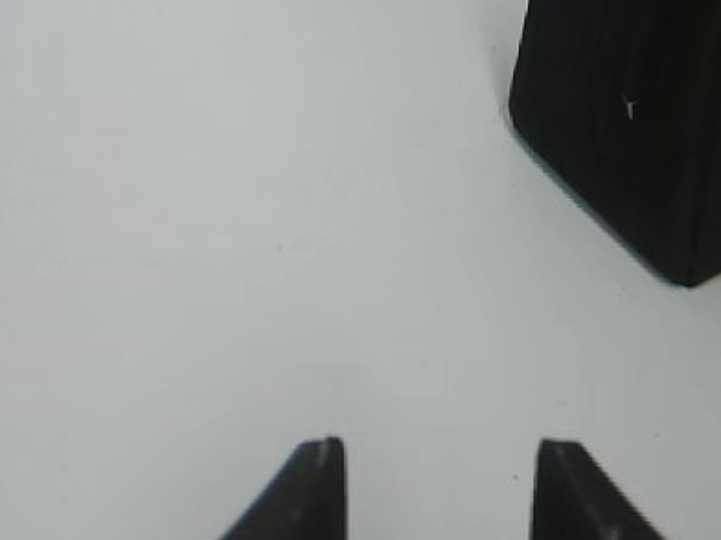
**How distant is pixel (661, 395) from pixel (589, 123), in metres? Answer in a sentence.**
A straight line from pixel (589, 123) to pixel (661, 395) would be 0.132 m long.

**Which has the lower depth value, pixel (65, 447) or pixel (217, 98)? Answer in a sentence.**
Comparing how far pixel (65, 447) and pixel (217, 98) are from the camera, the nearer is pixel (65, 447).

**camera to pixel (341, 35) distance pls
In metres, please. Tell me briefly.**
In camera coordinates, pixel (341, 35) has a depth of 0.568 m.

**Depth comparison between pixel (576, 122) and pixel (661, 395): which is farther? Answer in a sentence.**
In terms of distance to the camera, between pixel (576, 122) and pixel (661, 395) the larger belongs to pixel (576, 122).

